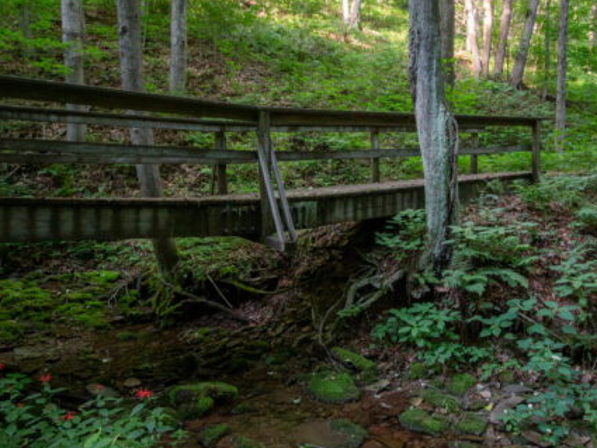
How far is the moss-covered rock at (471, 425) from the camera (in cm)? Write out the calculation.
Opposite edges: (455, 422), (487, 426)
Actual size ≈ 27.6 cm
Size in the image = √((487 − 455)² + (426 − 422)²) = 32 px
Focal length ≈ 420 px
Distance from the camera = focal length × actual size ÷ size in the image = 420 × 27.6 ÷ 32 = 362.2 cm
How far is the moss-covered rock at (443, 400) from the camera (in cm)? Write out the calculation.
Opposite edges: (422, 391), (459, 408)
Actual size ≈ 39.3 cm
Size in the image = √((459 − 422)² + (408 − 391)²) = 41 px
Distance from the camera = focal length × actual size ÷ size in the image = 420 × 39.3 ÷ 41 = 402.6 cm
